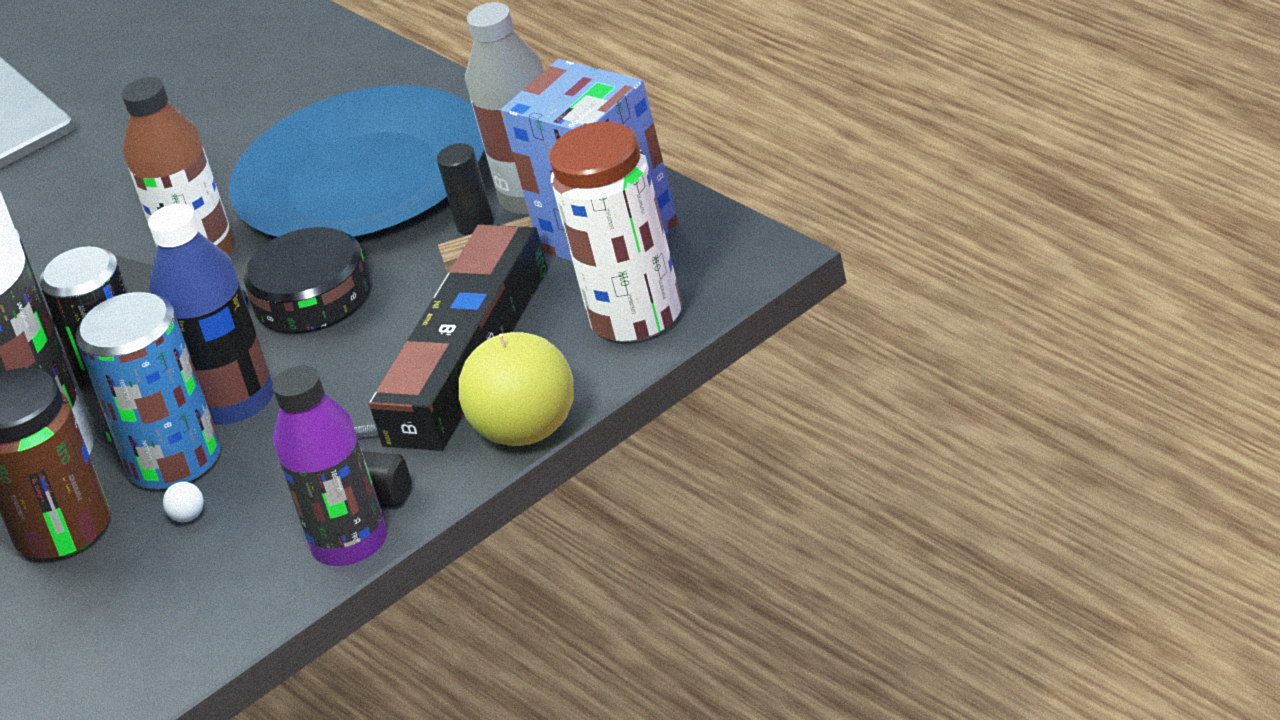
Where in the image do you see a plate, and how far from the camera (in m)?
(352, 161), 2.707 m

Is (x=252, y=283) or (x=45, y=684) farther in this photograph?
(x=252, y=283)

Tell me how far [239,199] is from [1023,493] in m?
0.92

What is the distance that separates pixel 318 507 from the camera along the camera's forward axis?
2.31 m

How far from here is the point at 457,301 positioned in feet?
8.13

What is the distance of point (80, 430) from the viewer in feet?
8.13

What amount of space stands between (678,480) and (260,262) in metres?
0.90

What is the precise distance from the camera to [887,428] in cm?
340.0

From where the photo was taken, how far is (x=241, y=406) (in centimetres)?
248.0

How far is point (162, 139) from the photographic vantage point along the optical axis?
8.463 ft

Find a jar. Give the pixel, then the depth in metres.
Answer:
[614, 231], 2.403 metres

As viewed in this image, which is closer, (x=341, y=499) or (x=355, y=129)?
(x=341, y=499)

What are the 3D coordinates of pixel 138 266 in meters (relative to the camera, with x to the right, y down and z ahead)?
(-0.362, -0.068, 2.647)

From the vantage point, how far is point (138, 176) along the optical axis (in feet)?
8.52

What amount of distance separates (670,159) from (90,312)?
58.38 inches

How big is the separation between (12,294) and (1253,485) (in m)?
1.28

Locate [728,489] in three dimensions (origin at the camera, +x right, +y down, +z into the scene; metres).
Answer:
(0.082, 0.119, 3.377)

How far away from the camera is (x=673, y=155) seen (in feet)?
12.57

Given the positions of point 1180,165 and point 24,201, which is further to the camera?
point 1180,165
